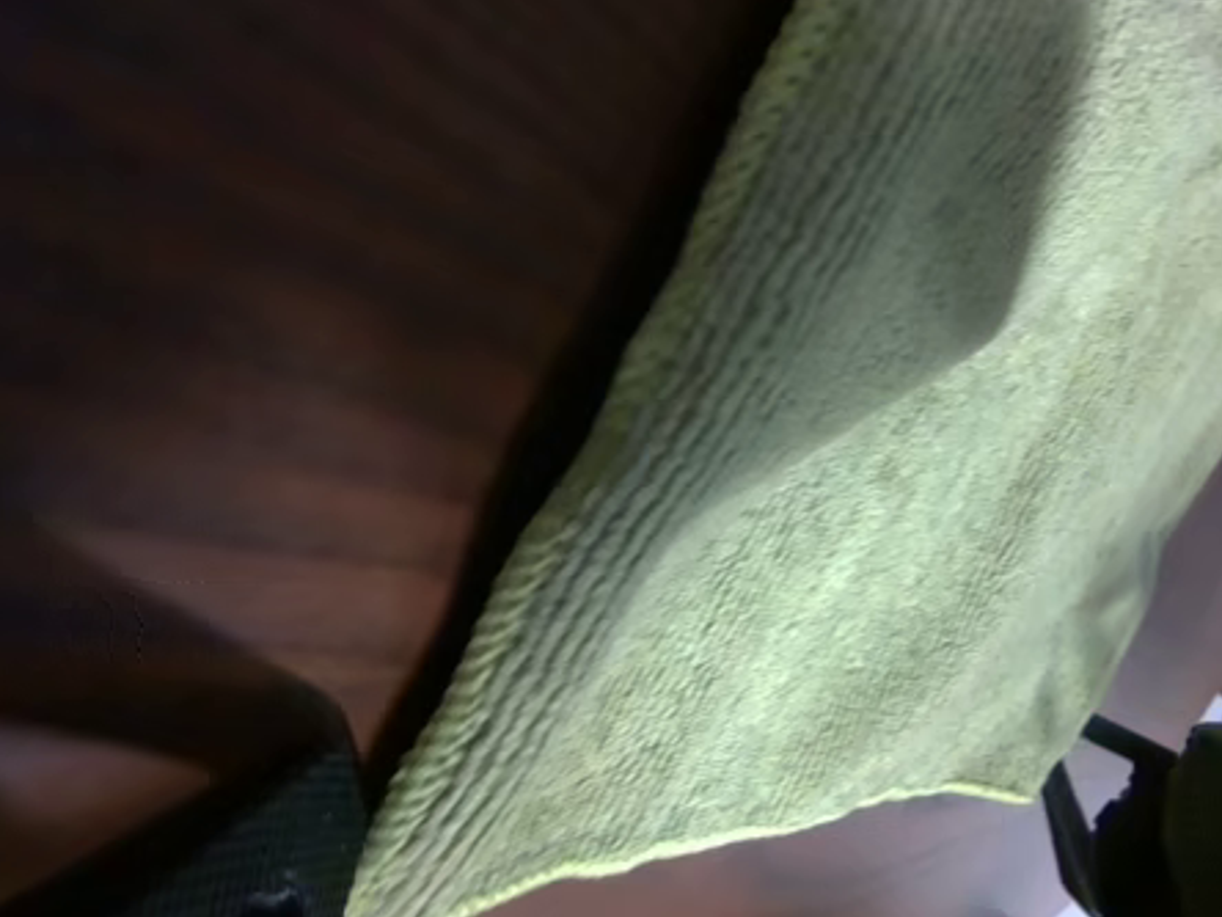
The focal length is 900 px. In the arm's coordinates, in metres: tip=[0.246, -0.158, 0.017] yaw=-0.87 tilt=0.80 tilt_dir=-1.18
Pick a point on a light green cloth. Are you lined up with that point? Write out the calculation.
Light green cloth: at (1047, 207)
Spot straight below the gripper: (598, 642)
Gap right in the image ≈ 0.093 m
Gap up in the image ≈ 0.028 m
Image right, in the arm's axes = (cos(yaw), sin(yaw)) = (cos(-0.87), sin(-0.87)) = (0.645, -0.764)
Image up, in the arm's axes = (-sin(yaw), cos(yaw)) = (0.764, 0.645)
Move = gap right × image right + gap up × image up = 0.093 × (0.645, -0.764) + 0.028 × (0.764, 0.645) = (0.081, -0.053) m
New position = tip + move = (0.246, -0.158) + (0.081, -0.053) = (0.327, -0.211) m
Distance to move = √(0.081² + (-0.053)²) = 0.097 m
Lined up (within 0.02 m)? 0.097 ≥ 0.02, so no
